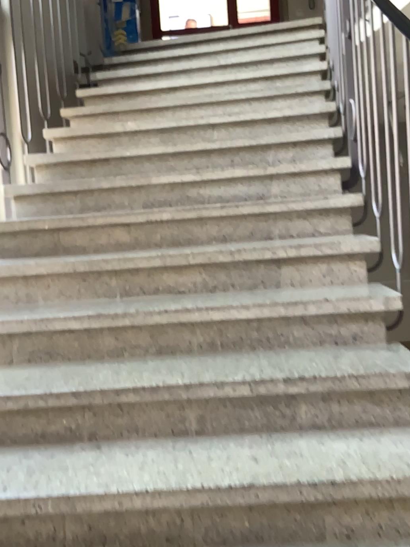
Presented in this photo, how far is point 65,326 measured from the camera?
2113mm

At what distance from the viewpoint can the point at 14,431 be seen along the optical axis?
5.99 feet

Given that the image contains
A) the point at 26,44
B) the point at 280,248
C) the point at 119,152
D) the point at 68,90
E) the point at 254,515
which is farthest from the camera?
the point at 68,90

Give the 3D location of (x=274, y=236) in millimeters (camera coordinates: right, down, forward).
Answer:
(276, -145, 2556)

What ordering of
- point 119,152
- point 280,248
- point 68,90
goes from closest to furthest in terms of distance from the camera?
point 280,248, point 119,152, point 68,90

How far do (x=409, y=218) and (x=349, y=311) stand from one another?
1.30ft

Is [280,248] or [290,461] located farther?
[280,248]

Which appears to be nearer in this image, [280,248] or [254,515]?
[254,515]

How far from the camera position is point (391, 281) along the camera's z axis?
229cm

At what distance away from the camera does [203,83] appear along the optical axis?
13.0 feet

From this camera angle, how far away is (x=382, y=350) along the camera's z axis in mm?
1935

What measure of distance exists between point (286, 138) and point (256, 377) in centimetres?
176

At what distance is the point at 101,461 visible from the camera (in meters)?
1.70

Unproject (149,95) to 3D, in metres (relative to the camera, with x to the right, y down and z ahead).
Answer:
(-0.34, -1.08, 3.90)

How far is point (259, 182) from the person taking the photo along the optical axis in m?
2.90

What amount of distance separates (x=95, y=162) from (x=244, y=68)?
56.9 inches

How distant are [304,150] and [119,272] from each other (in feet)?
4.08

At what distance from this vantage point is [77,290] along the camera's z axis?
7.68 feet

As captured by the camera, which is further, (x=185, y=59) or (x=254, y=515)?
(x=185, y=59)

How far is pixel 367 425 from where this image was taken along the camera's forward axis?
1.74 metres

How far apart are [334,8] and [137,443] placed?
208 cm

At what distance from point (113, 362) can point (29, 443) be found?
13.0 inches

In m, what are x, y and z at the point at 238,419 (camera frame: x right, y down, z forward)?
(0.09, 0.40, 1.78)
